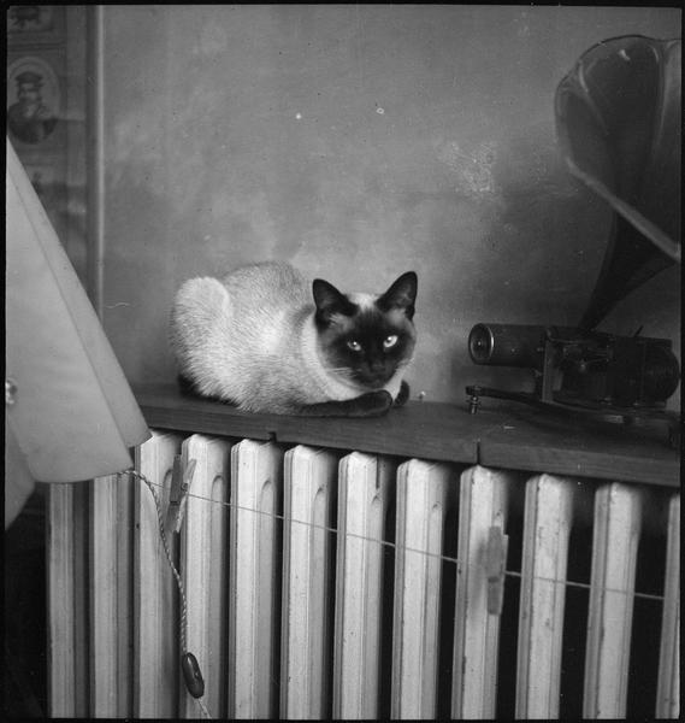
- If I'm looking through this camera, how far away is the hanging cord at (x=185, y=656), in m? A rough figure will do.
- 1.08 m
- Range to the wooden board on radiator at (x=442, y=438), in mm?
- 1008 mm
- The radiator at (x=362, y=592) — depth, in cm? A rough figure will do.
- 104 cm
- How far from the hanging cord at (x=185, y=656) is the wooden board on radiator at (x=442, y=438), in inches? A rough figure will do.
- 14 in
